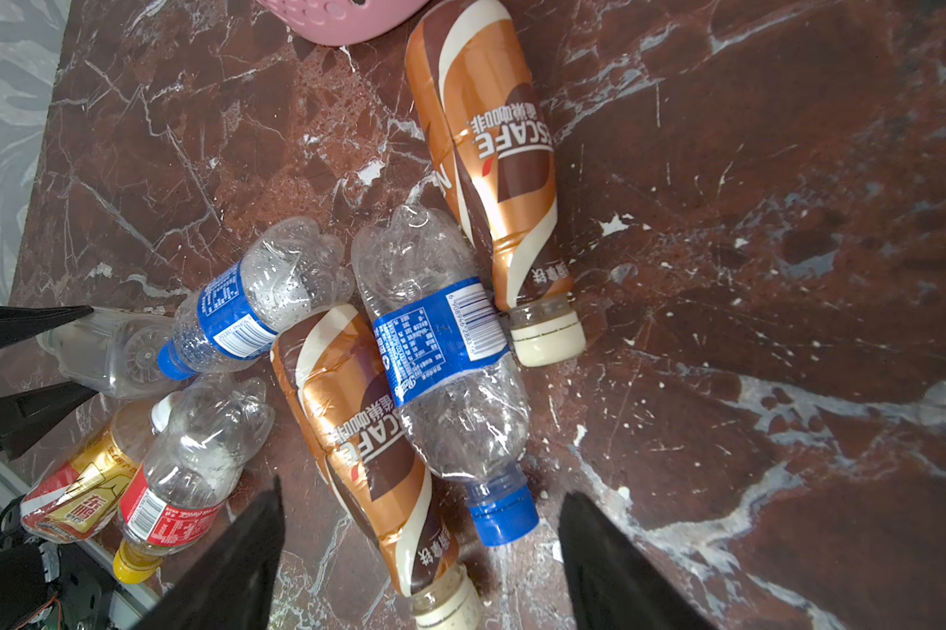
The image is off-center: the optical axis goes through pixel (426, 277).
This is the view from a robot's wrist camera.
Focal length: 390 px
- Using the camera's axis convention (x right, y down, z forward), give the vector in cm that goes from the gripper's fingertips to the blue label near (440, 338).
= (1.2, -2.8, 9.2)
